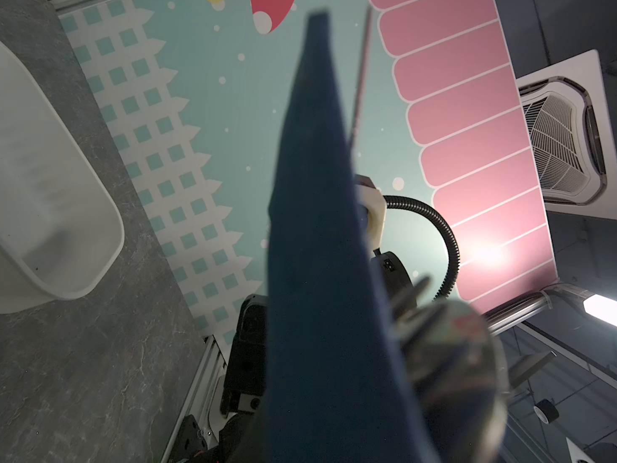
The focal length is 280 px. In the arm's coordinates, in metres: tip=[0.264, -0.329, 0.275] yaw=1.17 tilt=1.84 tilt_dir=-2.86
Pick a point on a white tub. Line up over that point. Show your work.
White tub: at (17, 224)
Where the gripper would land: left of the picture
Offset right in the picture ~ -0.206 m (as if seen from straight overhead; perspective puts the point's pixel right of the landing spot)
Offset up in the picture ~ 0.194 m
Picture right, in the arm's axes = (cos(yaw), sin(yaw)) = (cos(1.17), sin(1.17)) = (0.390, 0.921)
Picture up, in the arm's axes = (-sin(yaw), cos(yaw)) = (-0.921, 0.390)
Move = offset right * picture right + offset up * picture up = -0.206 * (0.390, 0.921) + 0.194 * (-0.921, 0.390) = (-0.259, -0.114) m
New position = tip + move = (0.264, -0.329) + (-0.259, -0.114) = (0.005, -0.443) m
Distance to move = sqrt((-0.259)**2 + (-0.114)**2) = 0.283 m
Lined up to begin with (within 0.02 m)? 0.283 >= 0.02, so no
